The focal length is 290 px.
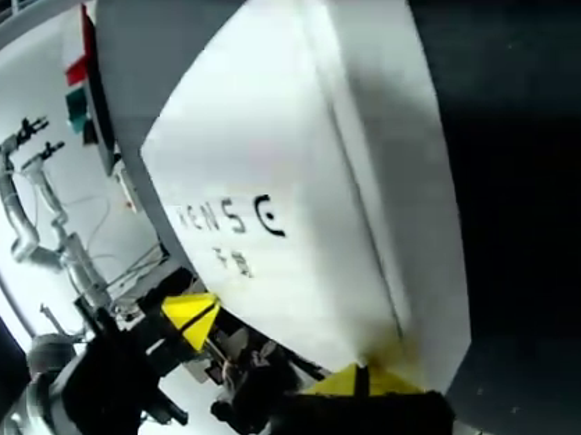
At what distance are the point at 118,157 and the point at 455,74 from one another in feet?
7.747

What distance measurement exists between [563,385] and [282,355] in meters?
3.063

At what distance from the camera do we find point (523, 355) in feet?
0.259

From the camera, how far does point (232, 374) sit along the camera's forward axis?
7.772 ft

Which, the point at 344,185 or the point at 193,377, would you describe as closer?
the point at 344,185

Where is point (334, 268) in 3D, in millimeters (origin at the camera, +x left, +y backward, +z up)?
(-12, -80, -14)

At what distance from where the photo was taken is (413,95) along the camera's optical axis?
0.064m

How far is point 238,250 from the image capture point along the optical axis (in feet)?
0.436

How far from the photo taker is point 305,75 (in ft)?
0.186

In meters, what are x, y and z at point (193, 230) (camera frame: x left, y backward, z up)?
(0.059, -0.171, -0.006)

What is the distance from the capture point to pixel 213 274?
18.7 cm

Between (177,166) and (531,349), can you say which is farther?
(177,166)

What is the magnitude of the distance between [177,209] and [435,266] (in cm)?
15.5

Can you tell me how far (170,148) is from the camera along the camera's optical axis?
0.468 feet

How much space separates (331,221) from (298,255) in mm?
26

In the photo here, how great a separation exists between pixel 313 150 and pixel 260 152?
2.3 centimetres

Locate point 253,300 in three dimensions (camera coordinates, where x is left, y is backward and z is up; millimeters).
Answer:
(21, -151, -44)

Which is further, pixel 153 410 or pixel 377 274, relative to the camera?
pixel 153 410

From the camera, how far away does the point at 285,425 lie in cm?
6.4

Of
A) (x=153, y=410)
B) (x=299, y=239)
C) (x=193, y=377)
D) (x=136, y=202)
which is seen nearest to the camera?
(x=299, y=239)

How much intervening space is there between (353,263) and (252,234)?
5.2 centimetres

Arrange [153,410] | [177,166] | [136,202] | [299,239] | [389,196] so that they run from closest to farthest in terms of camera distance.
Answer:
[389,196]
[299,239]
[177,166]
[153,410]
[136,202]

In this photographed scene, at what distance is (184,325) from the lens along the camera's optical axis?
0.658ft
